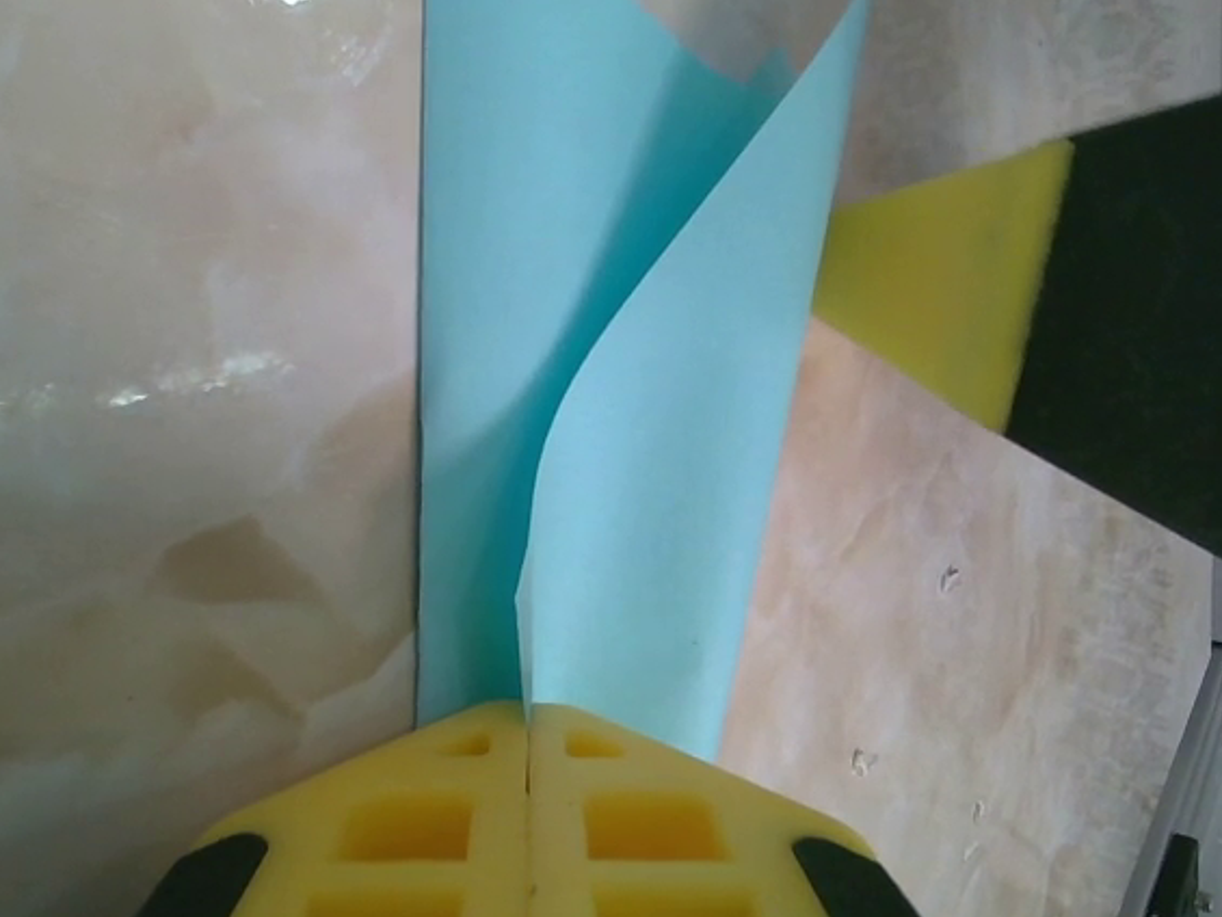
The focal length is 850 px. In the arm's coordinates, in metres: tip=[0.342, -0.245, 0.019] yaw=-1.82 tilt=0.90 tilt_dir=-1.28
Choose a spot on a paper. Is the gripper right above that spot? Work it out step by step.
Paper: pixel (626, 232)
Spot straight below the gripper: (489, 731)
Gap right in the picture ~ 0.022 m
Gap up in the picture ~ 0.060 m
Picture right, in the arm's axes = (cos(yaw), sin(yaw)) = (cos(-1.82), sin(-1.82)) = (-0.247, -0.969)
Picture up, in the arm's axes = (-sin(yaw), cos(yaw)) = (0.969, -0.247)
Move = gap right * picture right + gap up * picture up = 0.022 * (-0.247, -0.969) + 0.060 * (0.969, -0.247) = (0.053, -0.036) m
Target = tip + move = (0.342, -0.245) + (0.053, -0.036) = (0.395, -0.281) m
Length of the move = sqrt(0.053**2 + (-0.036)**2) = 0.064 m
Lined up (within 0.02 m)? 0.064 >= 0.02, so no
